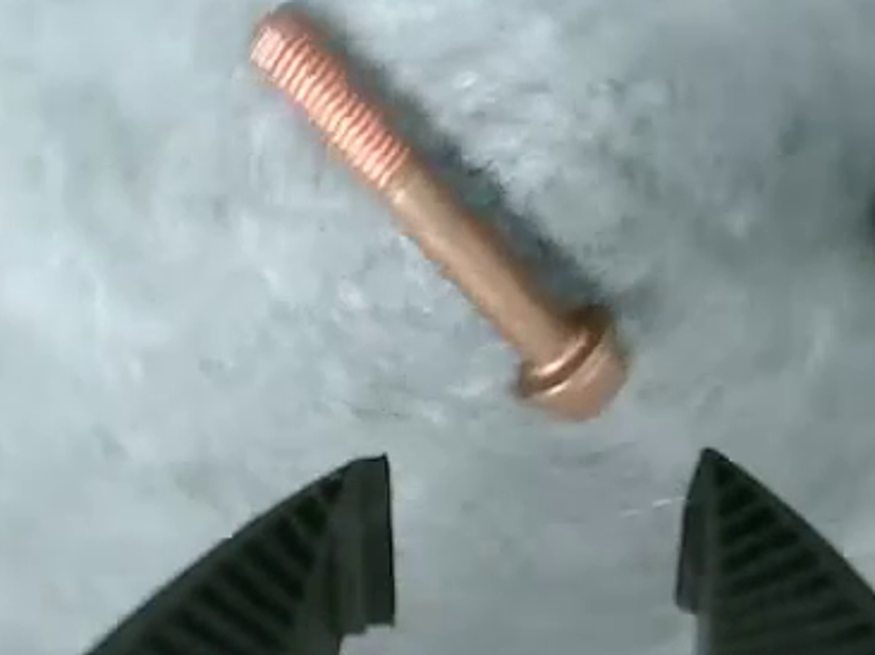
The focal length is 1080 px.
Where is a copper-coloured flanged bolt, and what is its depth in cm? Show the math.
Location: (570, 350)
Opposite edges: (254, 43), (609, 398)
Apparent size = √((609 - 254)² + (398 - 43)²) = 502 px
Real size ≈ 7.9 cm
Distance = focal length · real size / apparent size = 1080 · 7.9 / 502 = 17.0 cm
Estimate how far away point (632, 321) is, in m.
0.18
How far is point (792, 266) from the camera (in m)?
0.17
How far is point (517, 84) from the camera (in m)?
0.16
